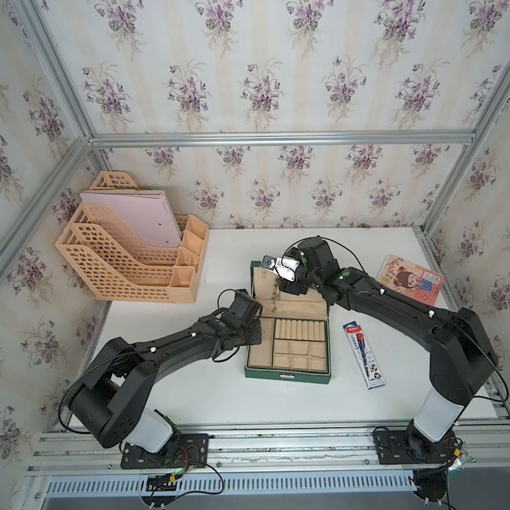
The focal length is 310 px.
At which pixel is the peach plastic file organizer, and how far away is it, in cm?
(100, 249), 95.9 cm
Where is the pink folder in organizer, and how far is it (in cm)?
(152, 223), 97.0 cm
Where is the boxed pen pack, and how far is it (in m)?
(373, 378), 0.848 m
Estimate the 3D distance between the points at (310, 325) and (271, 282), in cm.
17.0
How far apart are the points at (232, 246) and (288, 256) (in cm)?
41.8
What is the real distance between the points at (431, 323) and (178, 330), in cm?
43.6
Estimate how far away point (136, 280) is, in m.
1.06
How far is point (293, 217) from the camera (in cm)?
124.0
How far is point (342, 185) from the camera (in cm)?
114.5
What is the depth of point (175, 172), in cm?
109.0
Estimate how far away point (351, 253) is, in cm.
68.5
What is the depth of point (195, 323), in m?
0.63
